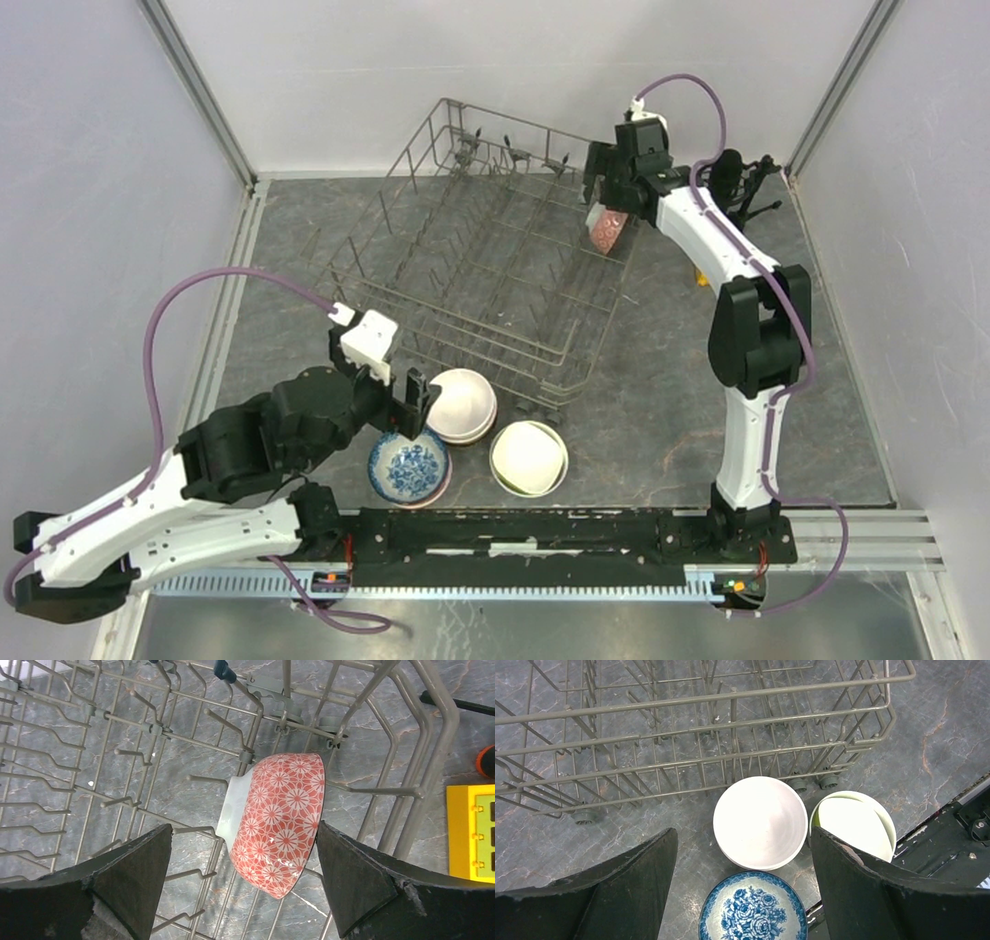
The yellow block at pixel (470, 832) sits 8.4 in from the gripper's fingertips.
